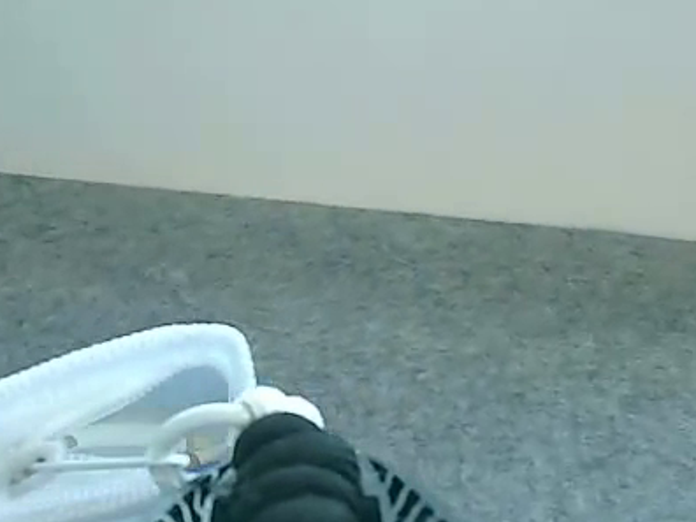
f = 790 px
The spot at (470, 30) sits 0.456 meters from the camera.
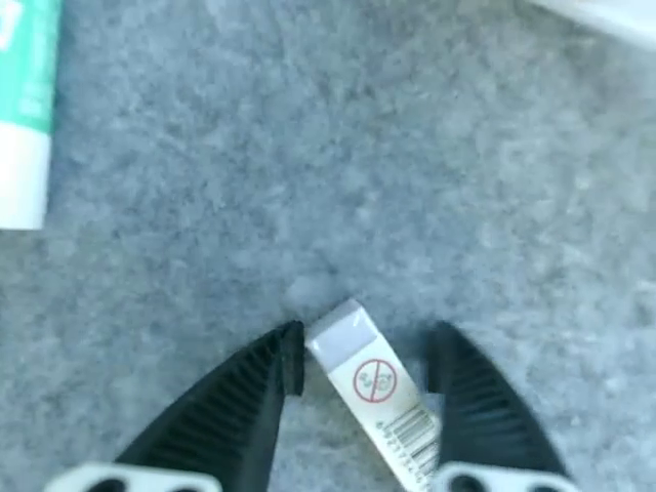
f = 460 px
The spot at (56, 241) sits 0.112 meters from the camera.
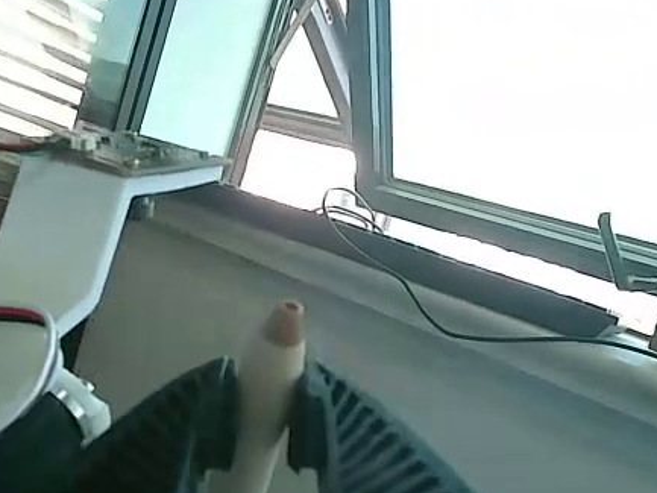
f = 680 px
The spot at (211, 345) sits 0.620 meters from the camera.
